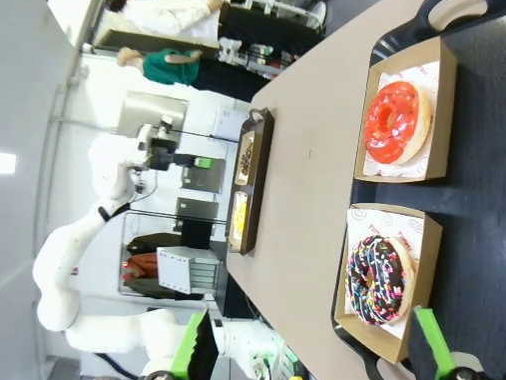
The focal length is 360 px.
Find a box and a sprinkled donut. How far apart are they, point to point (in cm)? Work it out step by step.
Box: at (432, 55), depth ≈ 32.6 cm
Sprinkled donut: at (378, 267), depth ≈ 35.5 cm
Difference in the image plane ≈ 22.1 cm
Depth difference = 35.5 - 32.6 = 2.9 cm
Distance = √(difference in the image plane² + depth difference²) = √(22.1² + 2.9²) = 22.3 cm
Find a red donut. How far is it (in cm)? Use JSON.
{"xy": [398, 114], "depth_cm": 37.0}
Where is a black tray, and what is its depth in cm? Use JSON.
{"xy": [503, 200], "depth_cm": 26.7}
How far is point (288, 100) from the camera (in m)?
0.813
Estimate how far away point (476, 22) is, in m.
0.300
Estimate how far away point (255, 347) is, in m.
1.031
